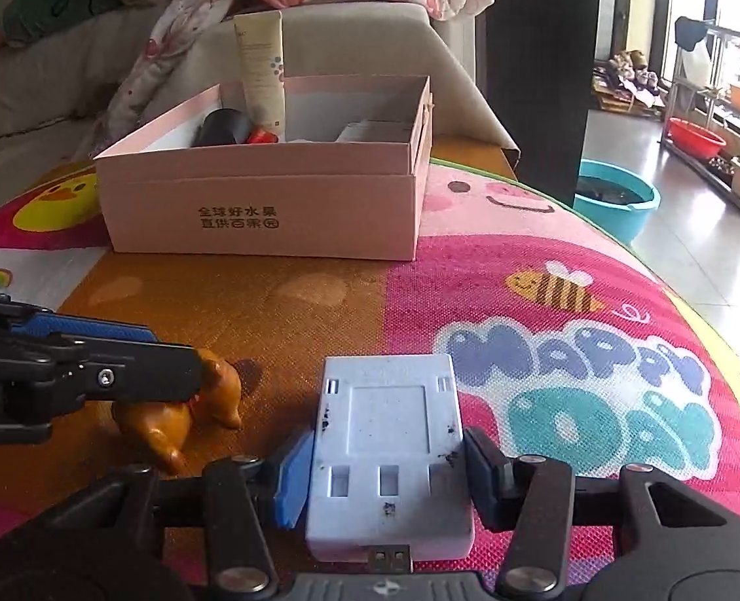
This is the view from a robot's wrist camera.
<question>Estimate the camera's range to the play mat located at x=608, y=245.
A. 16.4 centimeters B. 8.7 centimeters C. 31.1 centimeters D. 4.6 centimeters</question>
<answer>C</answer>
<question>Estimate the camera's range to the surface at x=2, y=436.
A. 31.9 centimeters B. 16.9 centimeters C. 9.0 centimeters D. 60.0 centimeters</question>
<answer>C</answer>
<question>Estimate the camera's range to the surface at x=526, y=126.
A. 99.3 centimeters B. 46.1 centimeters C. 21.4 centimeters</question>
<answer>A</answer>
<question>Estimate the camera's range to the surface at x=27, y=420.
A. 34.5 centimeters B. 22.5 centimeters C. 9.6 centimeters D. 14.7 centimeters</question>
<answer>C</answer>
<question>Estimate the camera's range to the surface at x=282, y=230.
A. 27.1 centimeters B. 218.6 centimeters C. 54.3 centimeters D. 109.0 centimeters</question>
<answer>A</answer>
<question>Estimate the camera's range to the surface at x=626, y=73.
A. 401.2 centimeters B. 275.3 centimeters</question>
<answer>B</answer>
